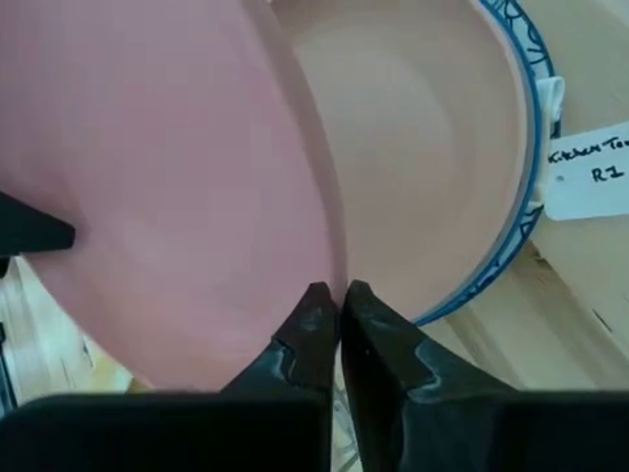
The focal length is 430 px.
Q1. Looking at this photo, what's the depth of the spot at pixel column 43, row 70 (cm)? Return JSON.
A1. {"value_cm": 16}

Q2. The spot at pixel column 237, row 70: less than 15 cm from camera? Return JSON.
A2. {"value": true}

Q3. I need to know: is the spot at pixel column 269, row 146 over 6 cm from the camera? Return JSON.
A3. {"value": true}

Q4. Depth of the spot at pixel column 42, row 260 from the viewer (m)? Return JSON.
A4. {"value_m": 0.21}

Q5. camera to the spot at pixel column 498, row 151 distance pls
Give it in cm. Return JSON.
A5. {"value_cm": 20}

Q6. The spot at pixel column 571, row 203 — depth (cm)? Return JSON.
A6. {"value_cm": 19}

